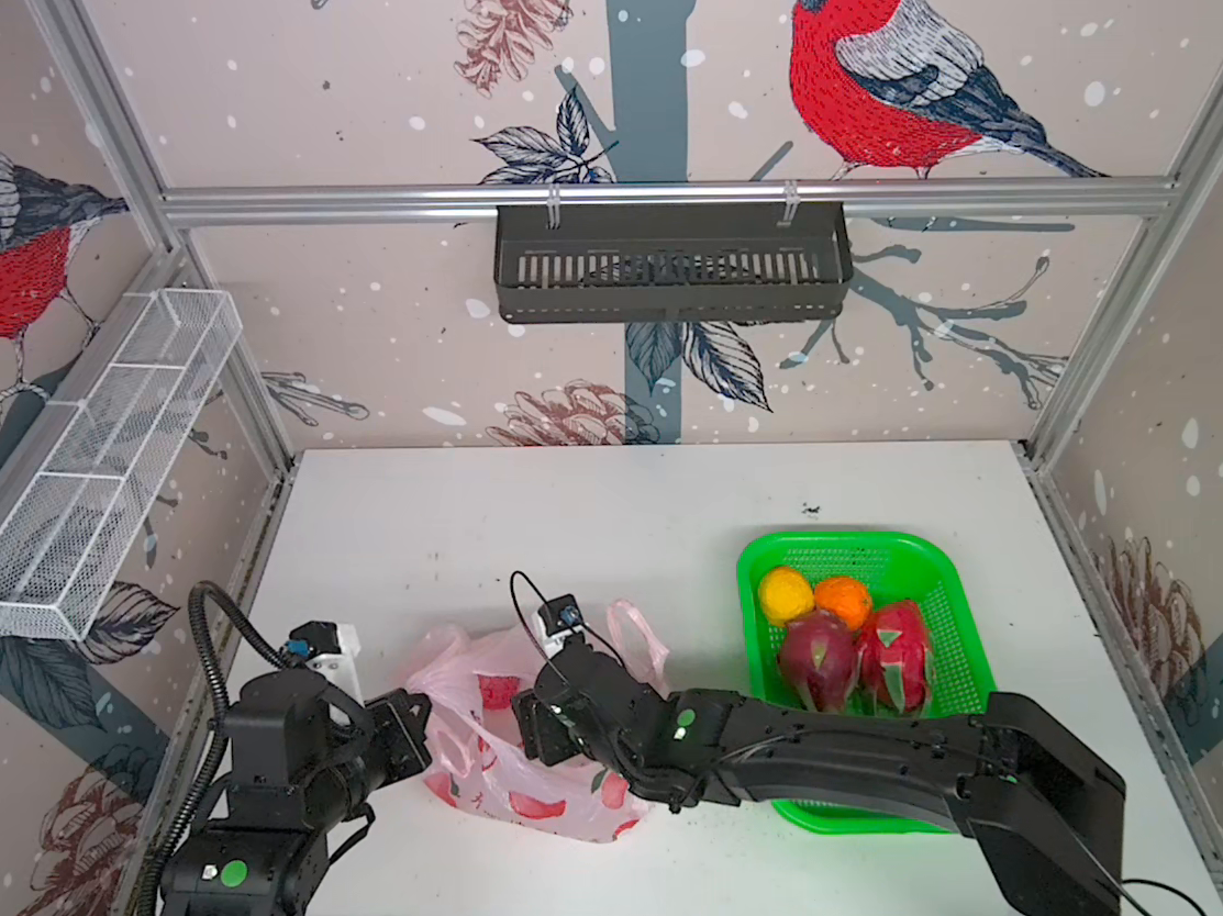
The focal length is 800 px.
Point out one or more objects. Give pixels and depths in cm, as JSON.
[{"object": "yellow orange fruit", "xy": [786, 596], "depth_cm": 99.0}]
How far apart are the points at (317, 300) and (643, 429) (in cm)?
51.1
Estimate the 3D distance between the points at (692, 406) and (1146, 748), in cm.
73.9
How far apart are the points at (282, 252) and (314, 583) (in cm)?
44.0
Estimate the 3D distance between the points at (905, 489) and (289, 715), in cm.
97.9
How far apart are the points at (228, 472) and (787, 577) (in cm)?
80.6
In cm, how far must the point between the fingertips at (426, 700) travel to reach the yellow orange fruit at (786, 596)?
46.2
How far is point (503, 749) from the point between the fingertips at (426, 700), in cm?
8.6
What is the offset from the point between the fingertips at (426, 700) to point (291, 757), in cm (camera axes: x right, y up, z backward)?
-3.7, 1.1, 21.7
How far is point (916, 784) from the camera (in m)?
0.491
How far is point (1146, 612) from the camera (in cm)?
104.0
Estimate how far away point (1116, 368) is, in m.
1.123
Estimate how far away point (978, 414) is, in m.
1.239
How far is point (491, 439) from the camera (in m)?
1.284
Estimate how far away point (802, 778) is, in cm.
55.1
